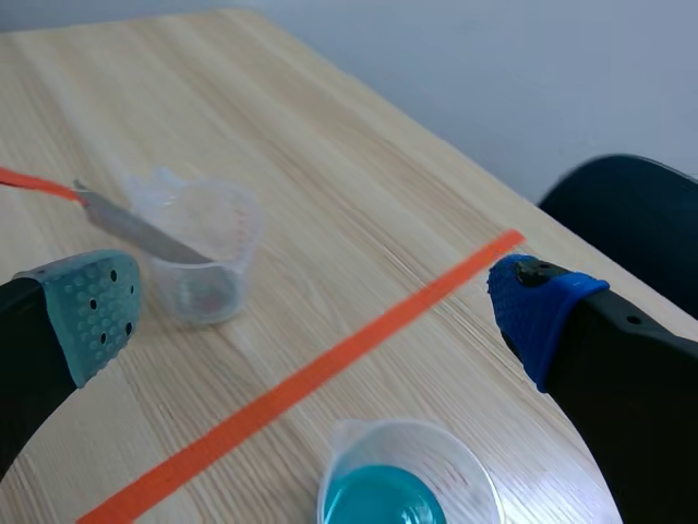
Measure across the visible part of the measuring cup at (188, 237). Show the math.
Actual size ≈ 10.5 cm
Edge pixels: (172, 313), (200, 181)
Apparent size = √((200 - 172)² + (313 - 181)²) = 135 px
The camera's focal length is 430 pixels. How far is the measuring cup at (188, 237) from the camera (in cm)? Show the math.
Depth = focal length × actual size / apparent size = 430 × 10.5 / 135 = 33.4 cm
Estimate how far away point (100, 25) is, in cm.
65.3
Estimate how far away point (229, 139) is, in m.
0.517
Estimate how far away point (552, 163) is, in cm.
109.7
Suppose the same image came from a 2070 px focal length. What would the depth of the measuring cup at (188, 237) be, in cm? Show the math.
Depth = focal length × actual size / apparent size = 2070 × 10.5 / 135 = 161.0 cm
